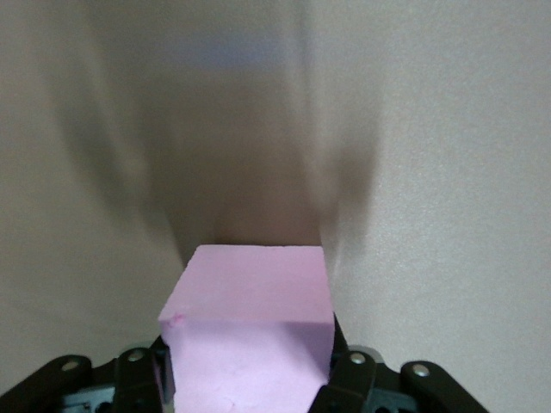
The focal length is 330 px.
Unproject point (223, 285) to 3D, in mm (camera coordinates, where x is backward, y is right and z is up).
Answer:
(-134, -22, -30)

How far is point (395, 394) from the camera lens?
103 millimetres

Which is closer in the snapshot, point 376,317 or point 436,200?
point 436,200

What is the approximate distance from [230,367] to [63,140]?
5.18 inches

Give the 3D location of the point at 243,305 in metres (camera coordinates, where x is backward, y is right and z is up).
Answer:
(-0.122, -0.013, -0.035)

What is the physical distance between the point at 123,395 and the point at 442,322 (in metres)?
0.154

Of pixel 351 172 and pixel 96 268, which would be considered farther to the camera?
pixel 96 268

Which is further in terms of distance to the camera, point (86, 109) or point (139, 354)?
point (86, 109)

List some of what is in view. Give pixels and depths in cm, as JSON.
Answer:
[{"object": "pink cube", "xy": [250, 332], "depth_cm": 11.6}]

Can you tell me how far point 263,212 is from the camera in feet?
0.531

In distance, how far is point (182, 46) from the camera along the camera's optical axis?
0.447 feet

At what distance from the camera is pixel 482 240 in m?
0.153

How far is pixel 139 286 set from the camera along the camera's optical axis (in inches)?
7.51

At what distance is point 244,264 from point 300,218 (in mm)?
35

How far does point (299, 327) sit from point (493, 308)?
11.4 centimetres

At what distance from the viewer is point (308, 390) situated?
12.4 centimetres

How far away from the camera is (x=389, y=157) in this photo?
143mm

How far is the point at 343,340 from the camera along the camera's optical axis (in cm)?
13.0
